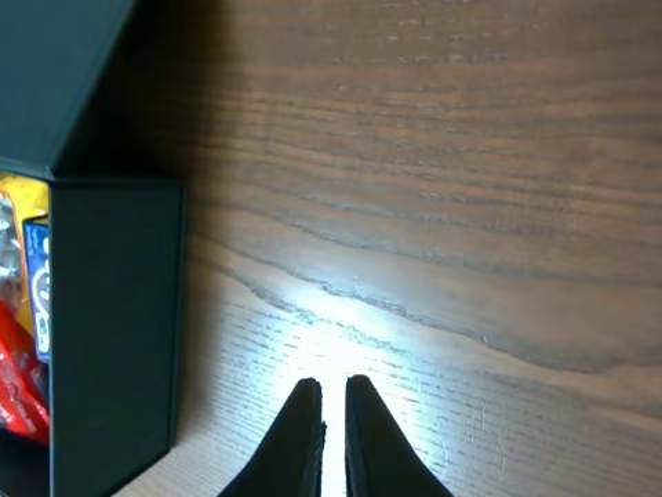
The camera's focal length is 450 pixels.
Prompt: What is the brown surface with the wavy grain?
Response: A wooden tabletop

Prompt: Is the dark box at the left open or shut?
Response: The dark box is open, with its contents showing.

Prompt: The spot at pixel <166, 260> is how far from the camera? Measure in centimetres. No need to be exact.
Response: Estimated at 26cm.

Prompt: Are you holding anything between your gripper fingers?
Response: No, there is nothing between your gripper fingers.

